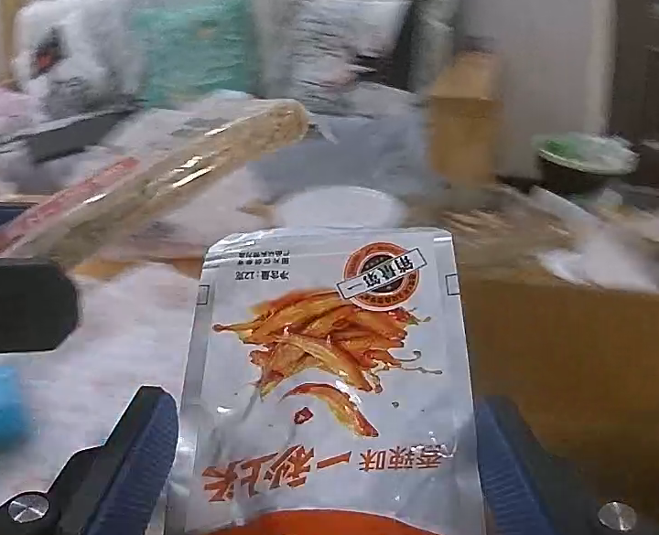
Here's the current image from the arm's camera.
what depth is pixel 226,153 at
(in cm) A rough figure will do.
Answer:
12 centimeters
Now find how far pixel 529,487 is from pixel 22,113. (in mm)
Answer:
2165 millimeters
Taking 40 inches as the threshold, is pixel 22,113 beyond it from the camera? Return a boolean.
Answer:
true
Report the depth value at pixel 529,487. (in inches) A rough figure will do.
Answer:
3 inches
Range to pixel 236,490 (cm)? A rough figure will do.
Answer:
11 centimeters
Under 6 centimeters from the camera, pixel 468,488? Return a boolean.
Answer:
false
